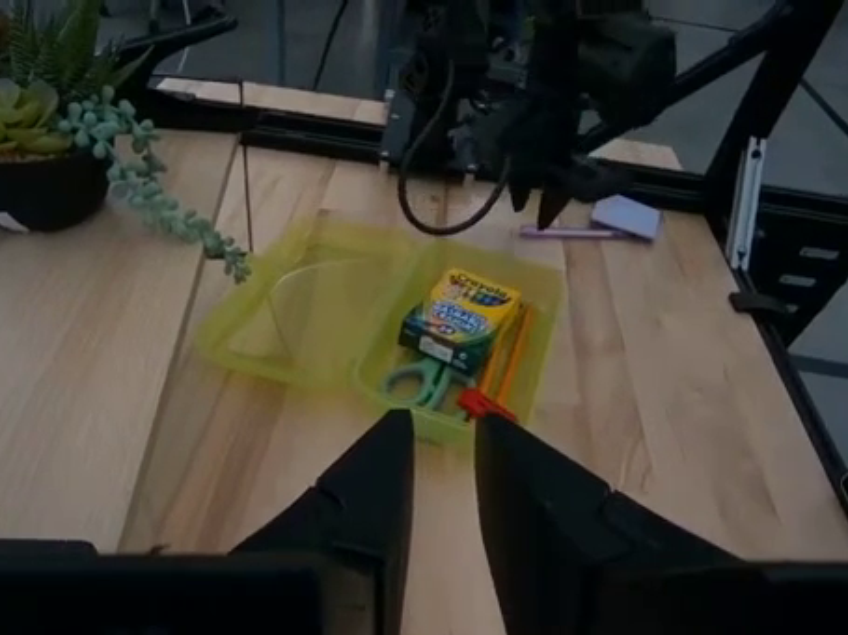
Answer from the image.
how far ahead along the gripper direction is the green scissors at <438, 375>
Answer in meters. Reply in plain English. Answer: Looking down the gripper's axis, the fingertips are behind the green scissors at <438, 375> by 0.375 m.
